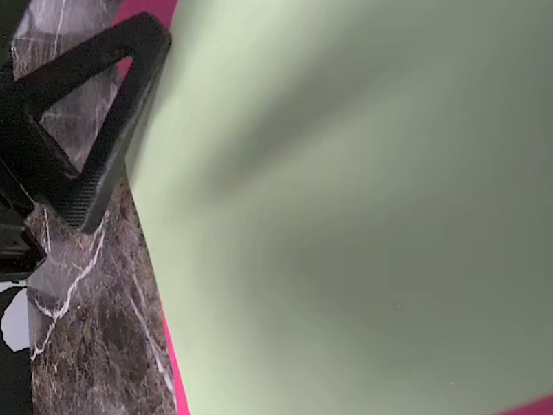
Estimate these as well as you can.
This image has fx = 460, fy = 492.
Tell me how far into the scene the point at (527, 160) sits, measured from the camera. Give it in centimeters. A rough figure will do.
8 cm.
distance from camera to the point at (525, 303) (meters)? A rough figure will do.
0.08 m.
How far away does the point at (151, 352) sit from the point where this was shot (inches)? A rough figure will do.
7 in.
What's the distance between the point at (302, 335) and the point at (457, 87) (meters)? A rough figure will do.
0.06 m.
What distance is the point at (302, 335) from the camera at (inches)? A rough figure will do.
5 in.
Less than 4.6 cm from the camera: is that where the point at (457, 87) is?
No.
